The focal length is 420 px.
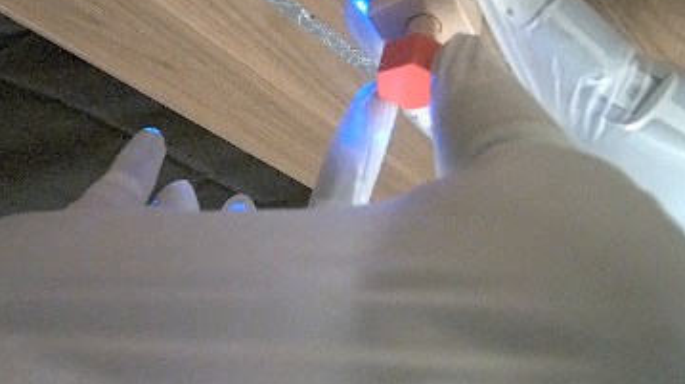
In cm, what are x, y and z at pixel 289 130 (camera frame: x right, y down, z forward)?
(-6.5, -6.7, 49.3)

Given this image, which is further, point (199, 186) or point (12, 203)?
point (199, 186)

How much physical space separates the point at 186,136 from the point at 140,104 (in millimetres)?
67

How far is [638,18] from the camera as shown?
0.938ft

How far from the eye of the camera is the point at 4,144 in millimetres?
377

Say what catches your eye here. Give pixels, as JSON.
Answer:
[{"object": "screw", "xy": [408, 67]}]

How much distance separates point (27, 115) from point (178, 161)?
17.1 cm

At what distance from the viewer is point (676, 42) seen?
0.299m

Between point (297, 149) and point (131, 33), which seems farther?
point (297, 149)

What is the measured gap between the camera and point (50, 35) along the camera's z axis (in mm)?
398

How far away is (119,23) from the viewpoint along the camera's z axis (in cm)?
36.4

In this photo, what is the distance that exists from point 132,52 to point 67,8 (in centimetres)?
6.9

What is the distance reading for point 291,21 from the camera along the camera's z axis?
33.1cm

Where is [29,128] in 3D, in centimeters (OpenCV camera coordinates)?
(-32.9, -6.1, 39.3)

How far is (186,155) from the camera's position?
51.2cm

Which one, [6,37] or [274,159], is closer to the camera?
[6,37]

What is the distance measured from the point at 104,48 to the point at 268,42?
0.192m

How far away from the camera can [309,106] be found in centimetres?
43.7
